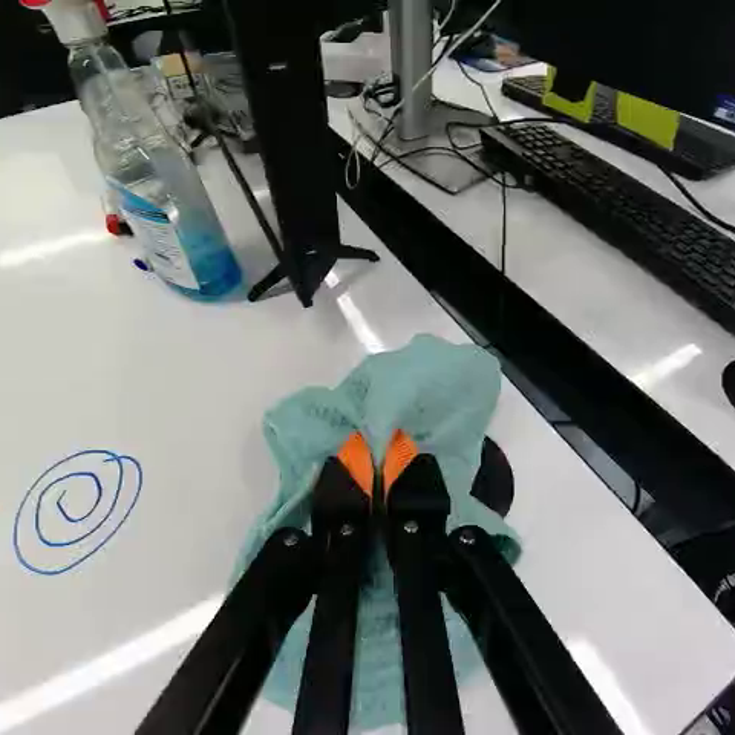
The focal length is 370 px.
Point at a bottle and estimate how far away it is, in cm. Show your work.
Pixel: (152, 175)
Edge pixels: (100, 168), (168, 133)
Apparent size = sqrt((168 - 100)^2 + (168 - 133)^2) = 76 px
Actual size: about 6.3 cm
Depth = focal length * actual size / apparent size = 370 * 6.3 / 76 = 30.7 cm
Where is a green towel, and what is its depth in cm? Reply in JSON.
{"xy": [434, 389], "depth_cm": 20.7}
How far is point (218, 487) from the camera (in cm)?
27.8
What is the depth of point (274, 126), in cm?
22.0
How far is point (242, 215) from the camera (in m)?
0.49
